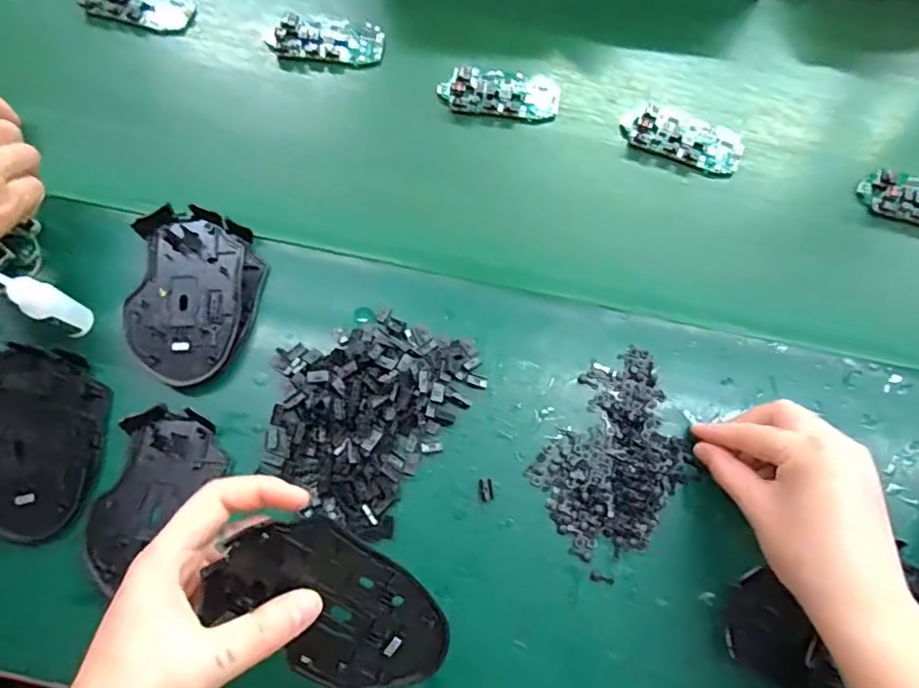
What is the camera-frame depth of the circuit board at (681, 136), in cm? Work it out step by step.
Edges: (620, 119), (741, 159)
Real size parallel to the image plane ~ 10.4 cm
Apparent size = sqrt((741 - 620)**2 + (159 - 119)**2) = 127 px
Focal length ~ 560 px
Depth = focal length * real size / apparent size = 560 * 10.4 / 127 = 45.9 cm
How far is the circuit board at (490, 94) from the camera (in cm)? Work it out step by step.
Edges: (436, 86), (559, 103)
Real size parallel to the image plane ~ 10.3 cm
Apparent size = sqrt((559 - 436)**2 + (103 - 86)**2) = 124 px
Depth = focal length * real size / apparent size = 560 * 10.3 / 124 = 46.5 cm
